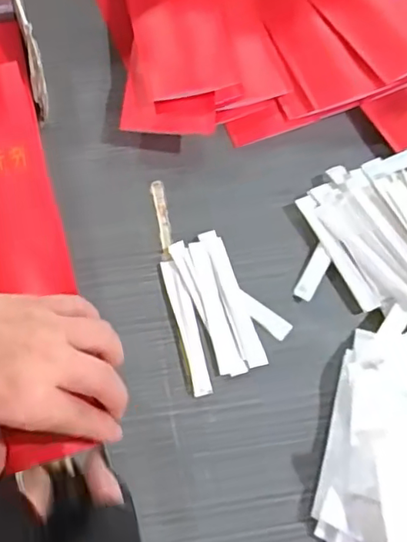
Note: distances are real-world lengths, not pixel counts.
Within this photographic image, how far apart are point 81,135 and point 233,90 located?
0.131 metres

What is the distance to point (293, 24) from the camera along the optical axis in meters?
0.459

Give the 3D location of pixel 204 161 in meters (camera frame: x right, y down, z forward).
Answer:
(0.000, -0.091, 0.439)

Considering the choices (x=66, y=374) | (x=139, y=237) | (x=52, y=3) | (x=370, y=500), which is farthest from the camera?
(x=52, y=3)

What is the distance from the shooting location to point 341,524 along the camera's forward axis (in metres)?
0.375

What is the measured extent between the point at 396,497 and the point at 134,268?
8.18 inches

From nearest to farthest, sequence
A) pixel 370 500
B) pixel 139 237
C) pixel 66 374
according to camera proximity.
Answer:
pixel 66 374 < pixel 370 500 < pixel 139 237

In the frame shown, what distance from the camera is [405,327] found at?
411 millimetres

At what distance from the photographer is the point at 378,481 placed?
0.374 metres

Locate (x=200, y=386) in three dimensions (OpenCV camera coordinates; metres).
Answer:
(-0.006, 0.073, 0.395)

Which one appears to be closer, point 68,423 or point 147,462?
point 68,423

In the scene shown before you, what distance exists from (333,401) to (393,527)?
70 millimetres

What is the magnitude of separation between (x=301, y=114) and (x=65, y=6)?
0.818 feet

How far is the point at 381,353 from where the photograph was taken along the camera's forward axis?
399 millimetres

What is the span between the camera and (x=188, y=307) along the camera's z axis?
407mm

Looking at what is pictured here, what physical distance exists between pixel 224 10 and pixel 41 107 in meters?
0.188

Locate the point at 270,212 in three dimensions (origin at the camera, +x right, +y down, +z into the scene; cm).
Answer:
(5.0, -4.9, 43.8)

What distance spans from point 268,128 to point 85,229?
0.572ft

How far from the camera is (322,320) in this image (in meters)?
0.421

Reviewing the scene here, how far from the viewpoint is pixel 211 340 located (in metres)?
0.403

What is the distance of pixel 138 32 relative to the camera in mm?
438

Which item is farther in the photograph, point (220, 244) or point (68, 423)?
point (220, 244)
